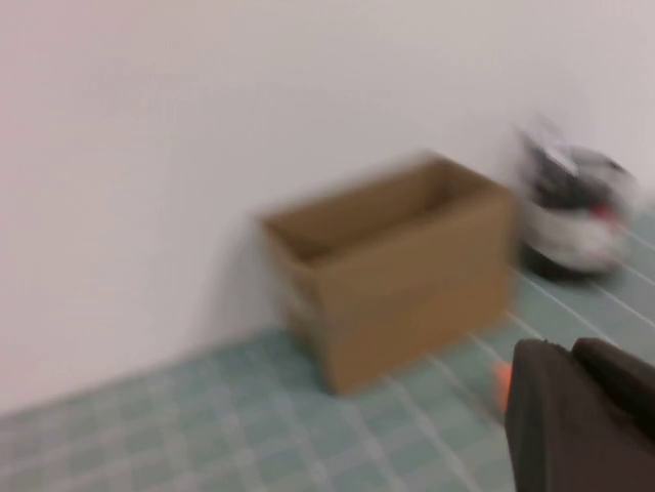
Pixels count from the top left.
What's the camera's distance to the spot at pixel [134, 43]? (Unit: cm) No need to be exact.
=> Its depth is about 47 cm.
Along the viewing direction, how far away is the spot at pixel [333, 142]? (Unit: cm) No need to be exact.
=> 57 cm from the camera.
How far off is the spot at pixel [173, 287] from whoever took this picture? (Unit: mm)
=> Its depth is about 591 mm.
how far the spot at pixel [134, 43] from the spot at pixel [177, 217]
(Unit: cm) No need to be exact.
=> About 15 cm apart.
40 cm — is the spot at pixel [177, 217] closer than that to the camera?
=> nope
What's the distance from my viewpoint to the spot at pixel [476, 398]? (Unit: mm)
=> Estimated at 527 mm.
